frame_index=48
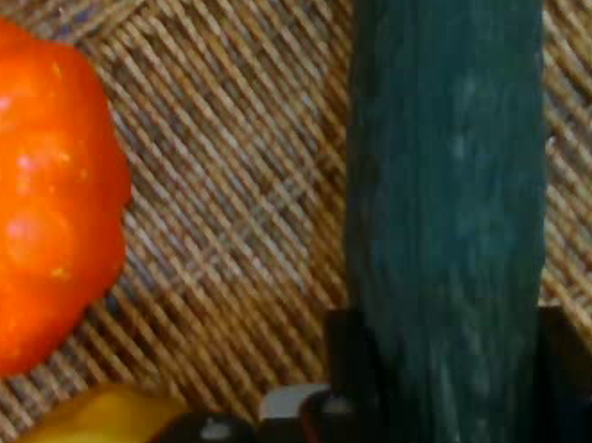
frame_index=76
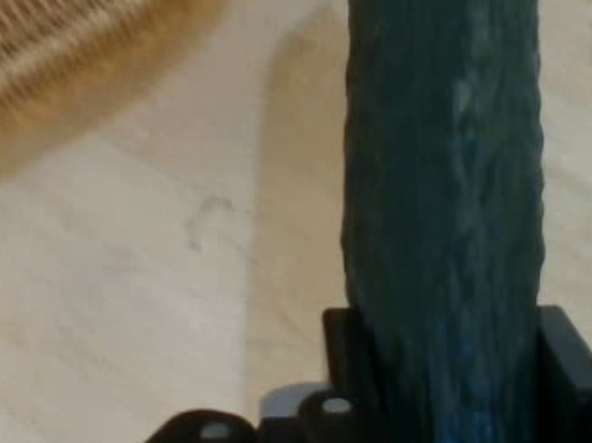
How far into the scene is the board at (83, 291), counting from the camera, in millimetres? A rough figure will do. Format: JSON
{"value_mm": 364}
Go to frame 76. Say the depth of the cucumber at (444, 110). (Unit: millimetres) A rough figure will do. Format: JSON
{"value_mm": 169}
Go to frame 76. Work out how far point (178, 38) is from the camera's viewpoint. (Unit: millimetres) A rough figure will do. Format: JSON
{"value_mm": 395}
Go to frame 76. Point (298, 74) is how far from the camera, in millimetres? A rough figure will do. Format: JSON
{"value_mm": 387}
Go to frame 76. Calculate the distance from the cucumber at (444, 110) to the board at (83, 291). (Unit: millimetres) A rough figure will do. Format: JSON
{"value_mm": 220}
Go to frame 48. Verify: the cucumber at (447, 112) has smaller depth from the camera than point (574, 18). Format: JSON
{"value": true}
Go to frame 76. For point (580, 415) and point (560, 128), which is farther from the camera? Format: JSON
{"value": "point (560, 128)"}
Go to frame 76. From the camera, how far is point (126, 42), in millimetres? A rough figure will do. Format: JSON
{"value_mm": 340}
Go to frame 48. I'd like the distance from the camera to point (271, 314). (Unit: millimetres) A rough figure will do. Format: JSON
{"value_mm": 255}
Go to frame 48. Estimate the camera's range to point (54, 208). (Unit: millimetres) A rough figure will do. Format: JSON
{"value_mm": 219}
